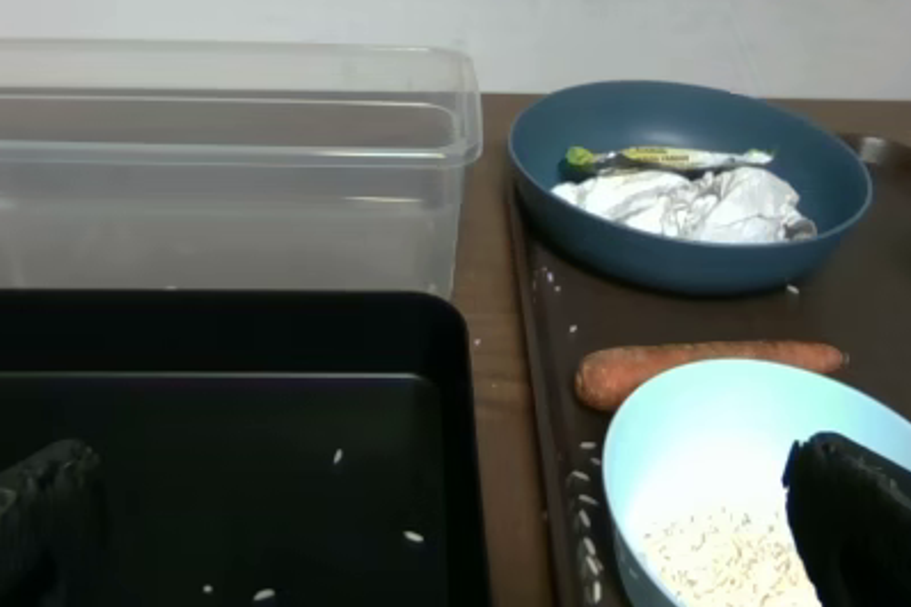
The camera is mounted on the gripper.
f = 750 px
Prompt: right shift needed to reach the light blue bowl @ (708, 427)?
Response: Yep.

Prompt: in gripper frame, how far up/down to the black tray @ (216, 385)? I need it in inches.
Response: In the tool frame, the vertical correction needed to align with the black tray @ (216, 385) is 6 in down.

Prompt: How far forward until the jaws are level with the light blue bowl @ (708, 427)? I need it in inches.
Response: Around 5 in to go.

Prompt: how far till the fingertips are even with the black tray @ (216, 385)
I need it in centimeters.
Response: About 19 cm.

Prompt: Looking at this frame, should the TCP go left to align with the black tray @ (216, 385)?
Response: Yep.

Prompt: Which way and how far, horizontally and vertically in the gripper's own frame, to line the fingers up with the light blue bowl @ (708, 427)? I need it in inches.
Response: You'd move 4 in to the right and 4 in down.

